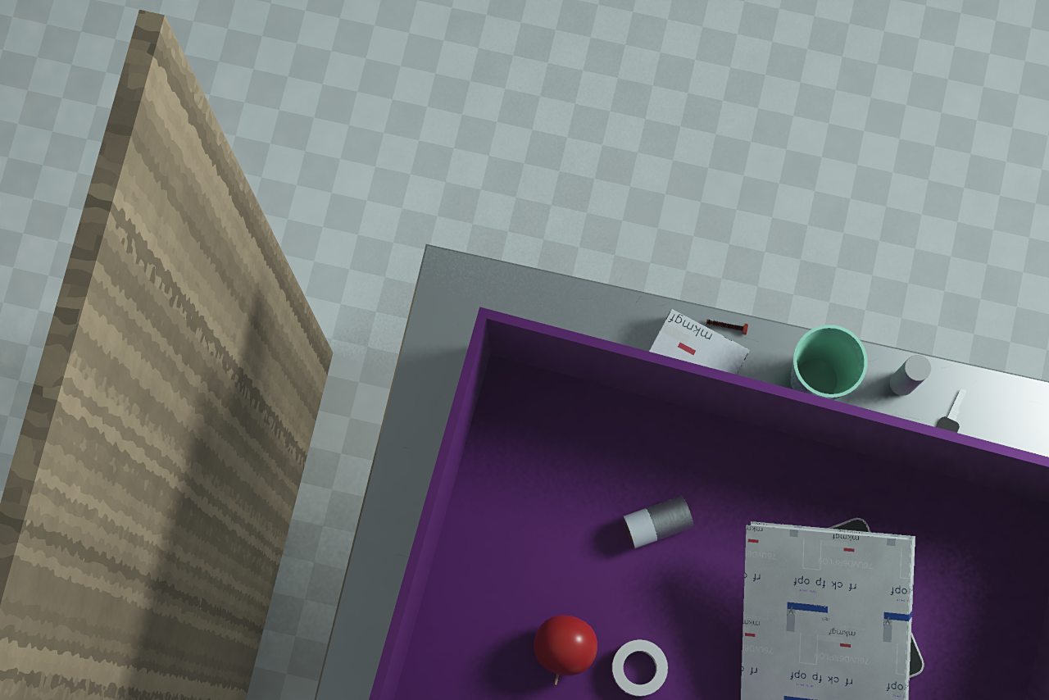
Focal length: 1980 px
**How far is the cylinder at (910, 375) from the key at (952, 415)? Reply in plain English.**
Close to 0.10 metres.

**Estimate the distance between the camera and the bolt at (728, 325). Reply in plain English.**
About 1.95 metres from the camera.

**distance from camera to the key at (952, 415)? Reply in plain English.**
It's 1.94 metres away.

